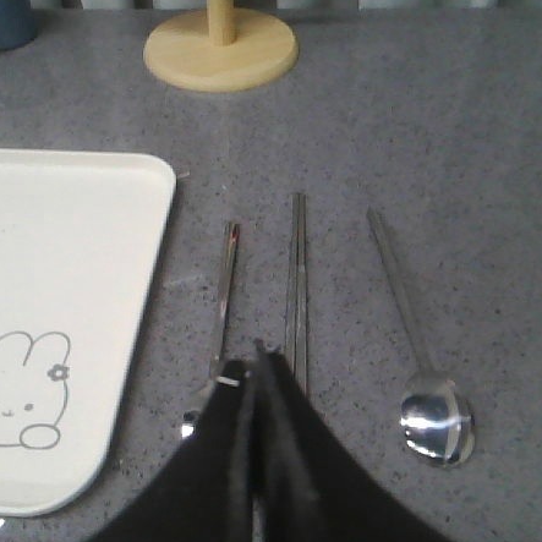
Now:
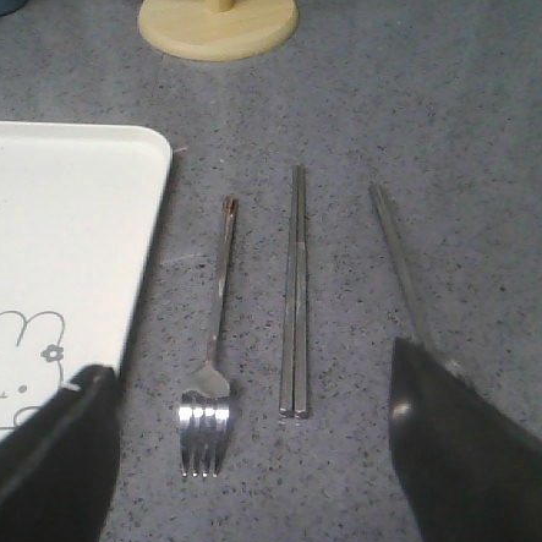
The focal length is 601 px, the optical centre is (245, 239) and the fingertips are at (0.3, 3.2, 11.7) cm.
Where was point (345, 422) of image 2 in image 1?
[344, 440]
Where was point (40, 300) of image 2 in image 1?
[47, 321]
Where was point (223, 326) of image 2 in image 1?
[225, 347]
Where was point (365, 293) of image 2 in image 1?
[364, 314]
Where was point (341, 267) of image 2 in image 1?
[341, 289]
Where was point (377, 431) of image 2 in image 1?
[376, 448]
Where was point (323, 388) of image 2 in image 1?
[323, 407]
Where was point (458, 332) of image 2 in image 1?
[454, 352]
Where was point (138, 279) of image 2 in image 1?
[143, 301]
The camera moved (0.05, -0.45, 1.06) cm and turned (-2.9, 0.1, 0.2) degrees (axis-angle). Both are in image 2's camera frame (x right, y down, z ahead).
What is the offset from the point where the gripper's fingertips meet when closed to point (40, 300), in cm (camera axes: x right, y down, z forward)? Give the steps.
In image 1: (47, 321)
Lens distortion: small
Without the rotation = (47, 321) rotated by (2.9, -0.1, -0.2) degrees = (47, 291)
Parallax in y = 291 − 300 = -9 px, too small to triangulate
Depth ≈ 35.1 cm
Right of the camera = (x − centre x) × depth / focal length = (40 − 245) × 35.1 / 601 = -12.0 cm
Down from the camera = (y − centre y) × depth / focal length = (300 − 239) × 35.1 / 601 = 3.6 cm
Offset = (right, down, depth) − fingertips = (-12.0, 3.6, 35.1) − (0.3, 3.2, 11.7) = (-12.3, 0.4, 23.4) cm
Would closing now pinch that exact spot? no
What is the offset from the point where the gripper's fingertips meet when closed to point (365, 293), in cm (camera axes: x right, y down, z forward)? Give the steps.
In image 1: (364, 314)
Lens distortion: small, but the shift is too small to rely on once the turn is undone
Depth ≈ 35.0 cm
Right of the camera = (x − centre x) × depth / focal length = (365 − 245) × 35.0 / 601 = 7.0 cm
Down from the camera = (y − centre y) × depth / focal length = (293 − 239) × 35.0 / 601 = 3.1 cm
Offset = (right, down, depth) − fingertips = (7.0, 3.1, 35.0) − (0.3, 3.2, 11.7) = (6.7, -0.1, 23.3) cm
Would closing now pinch that exact spot? no
